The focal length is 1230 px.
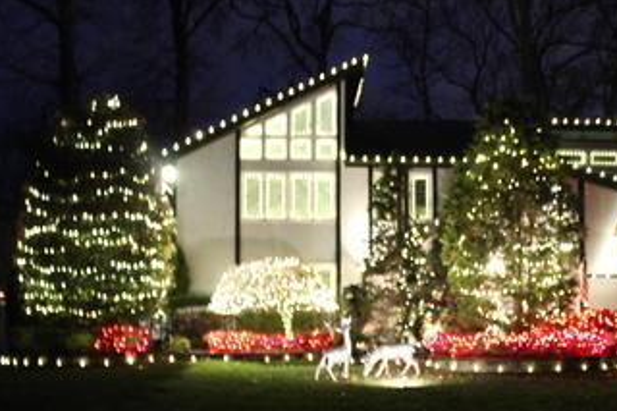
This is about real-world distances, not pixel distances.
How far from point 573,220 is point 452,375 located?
17.2 ft

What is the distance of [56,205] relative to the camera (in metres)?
28.9

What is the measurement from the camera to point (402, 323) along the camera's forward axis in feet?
86.3

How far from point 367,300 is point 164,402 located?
27.3 feet

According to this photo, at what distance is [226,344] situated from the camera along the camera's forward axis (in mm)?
28399

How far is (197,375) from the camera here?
23.5m

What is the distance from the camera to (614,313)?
27502 mm

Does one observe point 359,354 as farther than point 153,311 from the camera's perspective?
No

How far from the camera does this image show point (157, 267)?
29.1 m

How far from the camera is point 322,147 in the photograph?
107 feet

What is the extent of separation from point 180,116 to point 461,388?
83.6 feet

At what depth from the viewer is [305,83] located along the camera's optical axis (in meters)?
32.5

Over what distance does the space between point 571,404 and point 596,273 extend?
13.0 meters

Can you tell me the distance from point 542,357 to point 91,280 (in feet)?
34.2

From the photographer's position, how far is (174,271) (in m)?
31.3

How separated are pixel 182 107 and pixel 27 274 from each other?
16904mm

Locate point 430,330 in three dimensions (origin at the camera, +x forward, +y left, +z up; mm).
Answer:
(26825, -2685, -2754)

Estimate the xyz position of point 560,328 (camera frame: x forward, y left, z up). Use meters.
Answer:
(26.02, -5.41, -2.65)

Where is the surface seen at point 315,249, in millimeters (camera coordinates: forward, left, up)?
(32120, -176, -1156)

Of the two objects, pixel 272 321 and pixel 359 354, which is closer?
pixel 359 354
